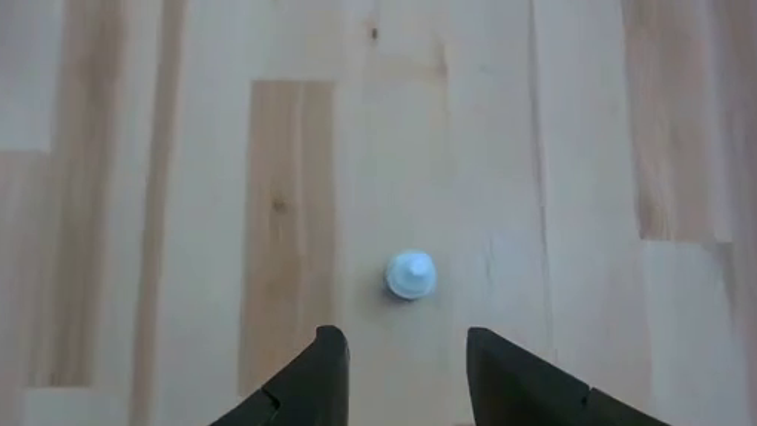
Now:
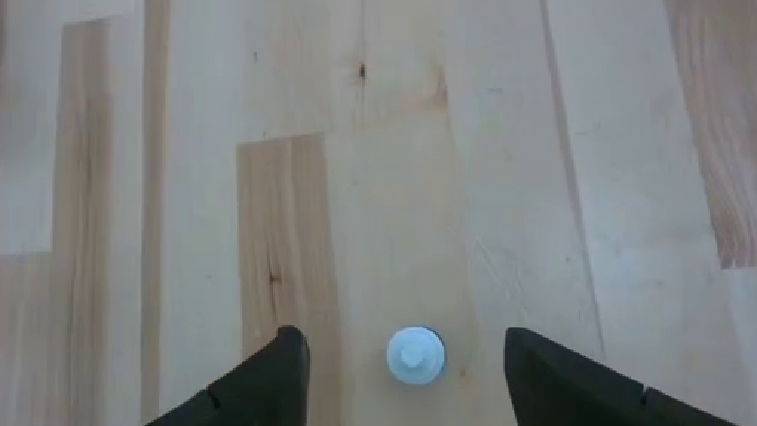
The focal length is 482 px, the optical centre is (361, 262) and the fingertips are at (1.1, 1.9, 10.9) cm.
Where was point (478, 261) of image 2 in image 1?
[458, 213]
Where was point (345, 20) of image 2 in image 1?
out of view
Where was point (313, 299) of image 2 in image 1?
[313, 223]
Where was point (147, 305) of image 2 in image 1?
[150, 217]
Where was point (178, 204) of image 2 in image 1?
[189, 126]
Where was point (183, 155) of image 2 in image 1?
[197, 80]
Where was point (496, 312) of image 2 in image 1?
[469, 256]
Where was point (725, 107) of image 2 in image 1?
[656, 115]
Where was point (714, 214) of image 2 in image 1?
[639, 197]
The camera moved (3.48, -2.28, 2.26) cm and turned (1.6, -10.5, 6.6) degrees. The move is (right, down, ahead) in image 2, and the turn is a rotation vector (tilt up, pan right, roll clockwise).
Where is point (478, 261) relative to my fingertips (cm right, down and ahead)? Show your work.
Match in image 1: (458, 213)
Lens distortion: small
Corrected for the turn = (458, 213) rotated by (-1.6, 10.5, -6.6) degrees = (548, 208)
Parallax in x = 548 - 478 = 70 px
Pixels from centre = 548 - 361 = 187 px
Depth = (focal length * move right - pixels from centre * move ahead) / parallax = (482 * 3.48 - 187 * 2.26) / 70 = (1677.36 - 422.62) / 70 = 1254.74 / 70 = 17.9 cm
Right of the camera = (x - centre x) * depth / focal length = (478 - 361) * 17.9 / 482 = 4.3 cm
Down from the camera = (y - centre y) * depth / focal length = (261 - 262) * 17.9 / 482 = 0.0 cm
From the fingertips = (right, down, depth) - fingertips = (4.3, 0.0, 17.9) - (1.1, 1.9, 10.9) = (3.2, -1.9, 7.0) cm
Would closing now pinch that exact spot? no
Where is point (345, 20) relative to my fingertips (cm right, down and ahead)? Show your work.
Match in image 1: out of view, so can't triangulate
Depth by eye ≈ 20.8 cm
Right of the camera = (x - centre x) * depth / focal length = (345 - 361) * 20.8 / 482 = -0.7 cm
Down from the camera = (y - centre y) * depth / focal length = (20 - 262) * 20.8 / 482 = -10.4 cm
From the fingertips = (right, down, depth) - fingertips = (-0.7, -10.4, 20.8) - (1.1, 1.9, 10.9) = (-1.8, -12.3, 9.9) cm
Would closing now pinch that exact spot? no
